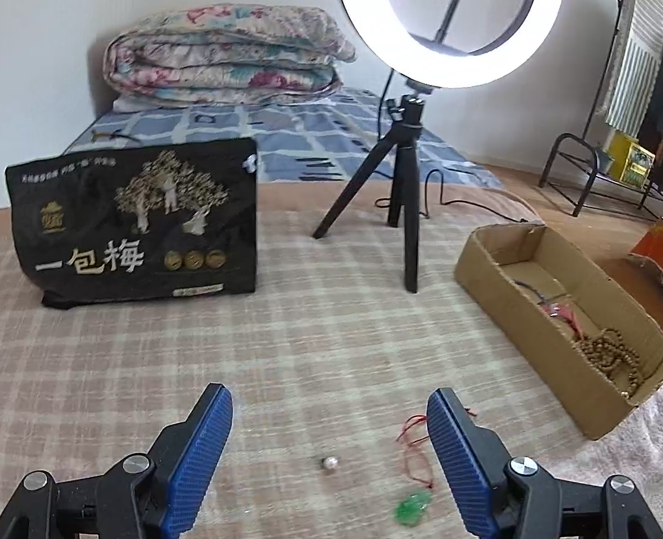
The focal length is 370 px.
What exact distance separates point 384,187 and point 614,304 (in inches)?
15.61

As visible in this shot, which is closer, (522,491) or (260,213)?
(522,491)

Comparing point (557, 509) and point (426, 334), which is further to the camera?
point (426, 334)

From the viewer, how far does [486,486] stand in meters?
0.07

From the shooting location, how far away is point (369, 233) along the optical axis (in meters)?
0.47

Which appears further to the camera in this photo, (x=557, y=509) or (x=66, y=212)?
(x=66, y=212)

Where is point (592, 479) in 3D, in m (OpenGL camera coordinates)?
(0.233, -0.178, -0.221)

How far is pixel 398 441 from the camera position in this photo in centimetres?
24.6

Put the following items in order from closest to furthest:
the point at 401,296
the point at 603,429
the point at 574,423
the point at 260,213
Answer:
the point at 603,429, the point at 574,423, the point at 401,296, the point at 260,213

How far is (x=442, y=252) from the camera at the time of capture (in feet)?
1.52

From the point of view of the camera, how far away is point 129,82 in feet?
2.70

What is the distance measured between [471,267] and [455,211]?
0.689 ft

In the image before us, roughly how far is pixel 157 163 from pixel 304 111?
842mm

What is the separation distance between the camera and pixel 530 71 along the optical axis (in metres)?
1.62

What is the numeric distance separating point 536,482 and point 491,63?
0.38 metres

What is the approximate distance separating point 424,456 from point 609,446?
206mm

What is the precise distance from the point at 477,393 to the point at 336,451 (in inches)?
5.38

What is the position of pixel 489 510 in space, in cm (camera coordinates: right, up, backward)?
(3.5, -5.1, -6.1)

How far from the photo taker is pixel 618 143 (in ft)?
5.24

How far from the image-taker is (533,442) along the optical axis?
25.2cm

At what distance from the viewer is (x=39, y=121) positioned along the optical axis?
1.757 feet

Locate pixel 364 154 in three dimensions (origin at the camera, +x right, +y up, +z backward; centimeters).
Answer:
(7.1, 24.8, -76.6)

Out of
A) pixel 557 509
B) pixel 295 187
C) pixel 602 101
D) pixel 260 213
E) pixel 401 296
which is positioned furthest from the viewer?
pixel 602 101
